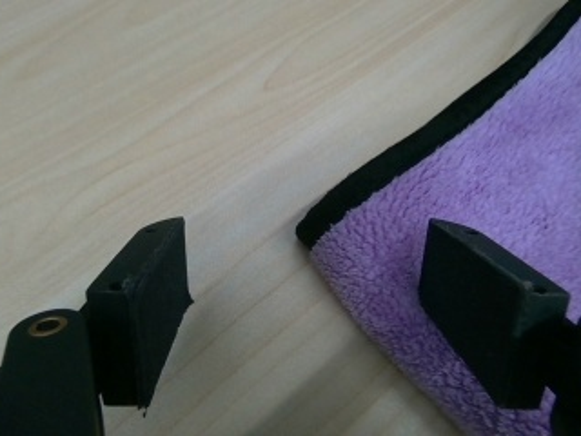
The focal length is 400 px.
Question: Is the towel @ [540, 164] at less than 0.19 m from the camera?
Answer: yes

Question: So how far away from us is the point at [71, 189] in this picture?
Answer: approximately 13.1 cm

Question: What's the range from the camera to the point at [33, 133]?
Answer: approximately 14.1 cm

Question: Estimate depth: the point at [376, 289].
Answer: approximately 10.0 cm

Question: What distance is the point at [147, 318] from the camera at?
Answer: approximately 7.1 cm

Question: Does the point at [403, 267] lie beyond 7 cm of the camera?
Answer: yes

